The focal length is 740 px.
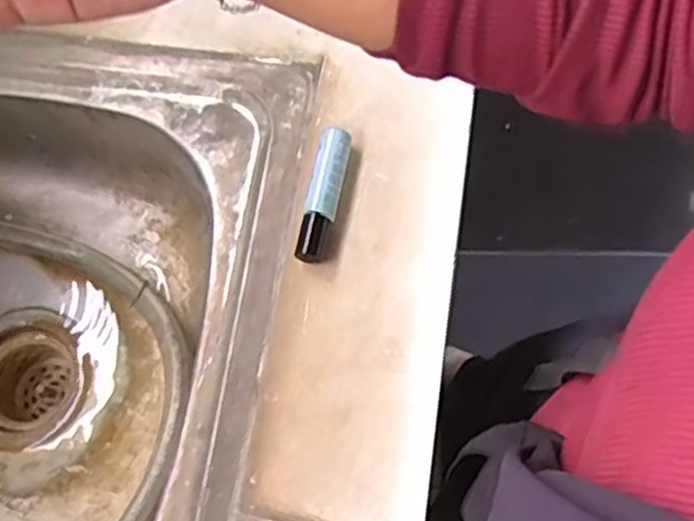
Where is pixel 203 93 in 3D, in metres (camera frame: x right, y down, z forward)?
(-0.097, -0.113, 0.500)

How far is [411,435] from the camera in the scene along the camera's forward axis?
1.385 feet

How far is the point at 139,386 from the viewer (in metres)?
0.56

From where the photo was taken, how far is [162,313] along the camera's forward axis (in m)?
0.53

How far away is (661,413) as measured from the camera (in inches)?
7.92

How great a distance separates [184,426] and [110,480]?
134mm

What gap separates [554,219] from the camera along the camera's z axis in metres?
1.25

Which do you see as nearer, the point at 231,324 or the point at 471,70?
the point at 471,70

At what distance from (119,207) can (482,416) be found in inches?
23.94

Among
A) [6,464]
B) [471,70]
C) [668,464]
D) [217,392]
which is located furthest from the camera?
[6,464]

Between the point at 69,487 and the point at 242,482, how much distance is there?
0.19 m

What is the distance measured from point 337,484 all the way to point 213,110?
256 mm

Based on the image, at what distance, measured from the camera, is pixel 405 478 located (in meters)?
0.41

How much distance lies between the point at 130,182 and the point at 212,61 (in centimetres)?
13.4

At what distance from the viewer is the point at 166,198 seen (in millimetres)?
582

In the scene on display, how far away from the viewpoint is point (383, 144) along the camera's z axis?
0.48m

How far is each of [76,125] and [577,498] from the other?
1.473 feet

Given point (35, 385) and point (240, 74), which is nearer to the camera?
point (240, 74)

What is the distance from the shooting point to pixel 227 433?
1.401ft

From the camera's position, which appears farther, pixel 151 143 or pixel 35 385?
pixel 35 385

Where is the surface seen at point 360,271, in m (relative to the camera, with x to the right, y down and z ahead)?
(0.008, 0.006, 0.453)

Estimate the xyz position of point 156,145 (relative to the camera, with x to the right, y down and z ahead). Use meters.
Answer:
(-0.133, -0.080, 0.516)

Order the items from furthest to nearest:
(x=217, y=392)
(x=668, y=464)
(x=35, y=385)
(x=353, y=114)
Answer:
(x=35, y=385) > (x=353, y=114) > (x=217, y=392) > (x=668, y=464)
